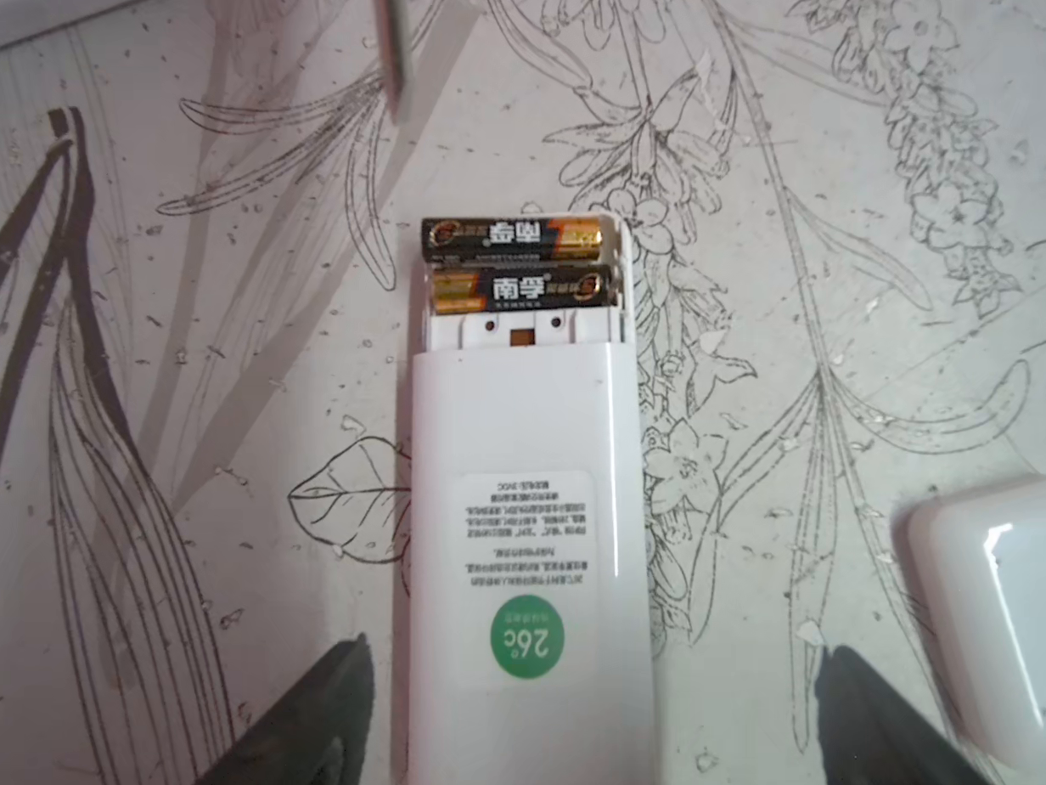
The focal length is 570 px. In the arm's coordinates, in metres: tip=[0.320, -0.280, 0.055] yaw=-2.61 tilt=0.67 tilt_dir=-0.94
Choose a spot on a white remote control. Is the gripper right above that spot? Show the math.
White remote control: pixel (525, 561)
Where the gripper would land: (595, 640)
Offset right in the picture ≈ -0.014 m
Offset up in the picture ≈ 0.015 m
Picture right, in the arm's axes = (cos(yaw), sin(yaw)) = (cos(-2.61), sin(-2.61)) = (-0.862, -0.507)
Picture up, in the arm's axes = (-sin(yaw), cos(yaw)) = (0.507, -0.862)
Move = offset right × picture right + offset up × picture up = -0.014 × (-0.862, -0.507) + 0.015 × (0.507, -0.862) = (0.020, -0.006) m
Goal = tip + move = (0.320, -0.280) + (0.020, -0.006) = (0.340, -0.286) m
Length of the move = √(0.020² + (-0.006)²) = 0.021 m
Lined up (within 0.02 m)? 0.021 ≥ 0.02, so no
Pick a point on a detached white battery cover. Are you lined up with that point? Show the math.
Detached white battery cover: pixel (1028, 614)
Where the gripper would land: (595, 640)
Offset right in the picture ≈ 0.094 m
Offset up in the picture ≈ 0.004 m
Picture right, in the arm's axes = (cos(yaw), sin(yaw)) = (cos(-2.61), sin(-2.61)) = (-0.862, -0.507)
Picture up, in the arm's axes = (-sin(yaw), cos(yaw)) = (0.507, -0.862)
Move = offset right × picture right + offset up × picture up = 0.094 × (-0.862, -0.507) + 0.004 × (0.507, -0.862) = (-0.079, -0.051) m
Goal = tip + move = (0.320, -0.280) + (-0.079, -0.051) = (0.241, -0.331) m
Length of the move = √((-0.079)² + (-0.051)²) = 0.094 m
Lined up (within 0.02 m)? 0.094 ≥ 0.02, so no
